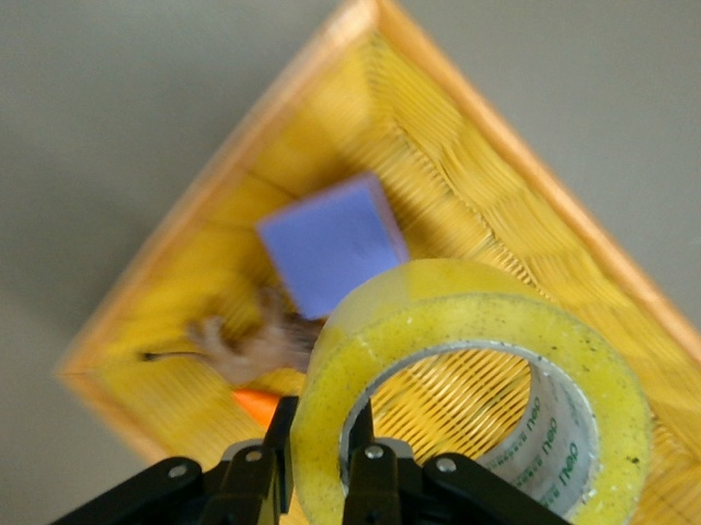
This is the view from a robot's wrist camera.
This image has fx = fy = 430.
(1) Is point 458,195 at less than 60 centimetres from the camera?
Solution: yes
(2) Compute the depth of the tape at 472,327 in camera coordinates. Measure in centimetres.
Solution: 11.3 centimetres
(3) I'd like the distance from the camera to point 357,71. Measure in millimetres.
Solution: 213 millimetres
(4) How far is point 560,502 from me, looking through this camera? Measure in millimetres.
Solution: 132 millimetres
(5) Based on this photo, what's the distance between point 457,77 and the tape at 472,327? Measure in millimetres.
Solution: 136 millimetres
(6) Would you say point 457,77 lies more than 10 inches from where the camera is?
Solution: no
